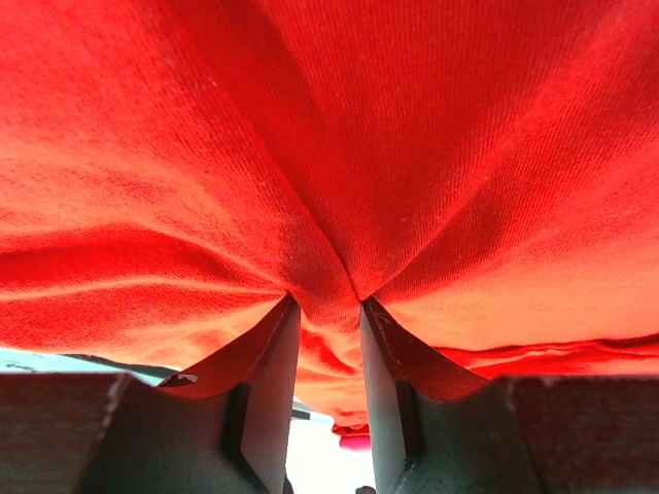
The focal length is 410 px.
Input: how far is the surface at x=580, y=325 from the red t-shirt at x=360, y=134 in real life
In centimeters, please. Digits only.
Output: 14.3
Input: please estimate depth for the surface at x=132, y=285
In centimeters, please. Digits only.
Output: 12.2
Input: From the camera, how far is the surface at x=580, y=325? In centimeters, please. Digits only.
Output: 16.9
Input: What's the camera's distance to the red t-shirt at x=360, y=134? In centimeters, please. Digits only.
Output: 8.2
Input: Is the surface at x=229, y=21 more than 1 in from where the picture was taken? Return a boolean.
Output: true
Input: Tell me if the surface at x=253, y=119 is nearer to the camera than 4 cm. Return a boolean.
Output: false
